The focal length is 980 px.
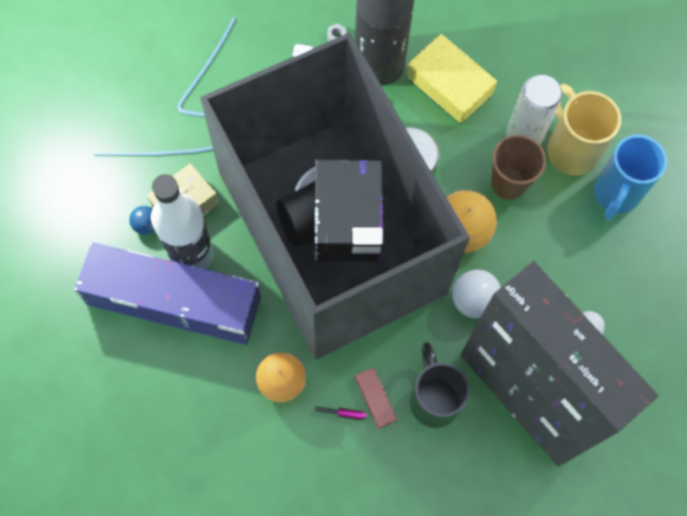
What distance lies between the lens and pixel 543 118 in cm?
129.1

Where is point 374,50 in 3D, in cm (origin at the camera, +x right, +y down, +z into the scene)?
(4.2, -28.3, 133.4)

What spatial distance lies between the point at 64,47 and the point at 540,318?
2.708 feet

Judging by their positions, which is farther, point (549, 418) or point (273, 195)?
point (273, 195)

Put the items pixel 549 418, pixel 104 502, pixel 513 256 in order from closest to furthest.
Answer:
pixel 549 418, pixel 104 502, pixel 513 256

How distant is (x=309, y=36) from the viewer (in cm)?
144.8

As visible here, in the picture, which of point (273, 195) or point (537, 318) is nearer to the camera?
point (537, 318)

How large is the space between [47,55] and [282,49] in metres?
0.34

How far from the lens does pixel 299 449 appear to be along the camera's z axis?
1.25 m

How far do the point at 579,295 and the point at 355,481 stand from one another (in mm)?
394

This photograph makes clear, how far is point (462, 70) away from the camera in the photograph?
138.7 centimetres

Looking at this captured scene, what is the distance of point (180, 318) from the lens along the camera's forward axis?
1245 mm

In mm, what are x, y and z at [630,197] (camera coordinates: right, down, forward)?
(388, -82, 1308)

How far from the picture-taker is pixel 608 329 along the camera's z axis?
1.31 meters

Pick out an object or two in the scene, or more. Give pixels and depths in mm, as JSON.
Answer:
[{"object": "box", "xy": [349, 211], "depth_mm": 1154}, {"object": "bottle", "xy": [180, 224], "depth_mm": 1174}, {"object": "can", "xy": [536, 108], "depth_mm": 1268}, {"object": "sponge", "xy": [451, 79], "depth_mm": 1381}]

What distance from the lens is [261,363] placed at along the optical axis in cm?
124.1

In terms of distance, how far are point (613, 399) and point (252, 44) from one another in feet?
2.50

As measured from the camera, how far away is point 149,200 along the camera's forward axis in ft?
4.37
